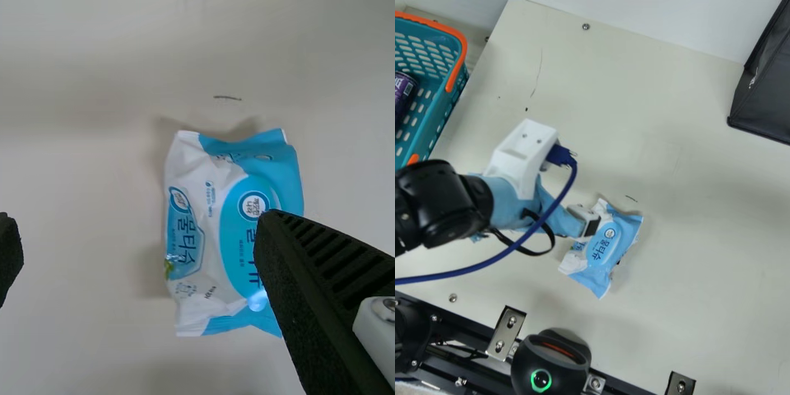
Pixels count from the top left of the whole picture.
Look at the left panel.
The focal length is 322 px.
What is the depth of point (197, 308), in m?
0.202
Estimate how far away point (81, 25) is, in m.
0.228
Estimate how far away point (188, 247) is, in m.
0.227
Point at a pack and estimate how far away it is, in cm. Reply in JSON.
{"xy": [226, 238], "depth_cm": 19.9}
